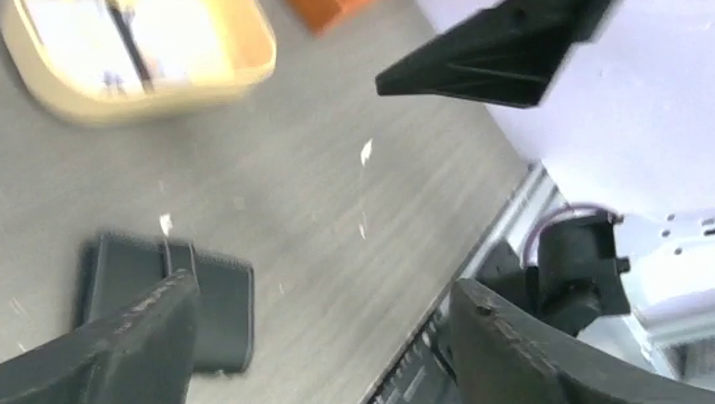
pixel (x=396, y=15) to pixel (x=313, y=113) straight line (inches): 9.9
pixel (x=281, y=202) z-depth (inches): 17.7
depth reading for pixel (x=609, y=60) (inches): 27.9
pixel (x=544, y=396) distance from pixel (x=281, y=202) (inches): 15.0
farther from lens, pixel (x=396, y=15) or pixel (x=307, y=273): pixel (x=396, y=15)
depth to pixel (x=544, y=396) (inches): 3.2
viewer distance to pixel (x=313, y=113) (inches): 20.5
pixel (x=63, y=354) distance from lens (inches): 3.4
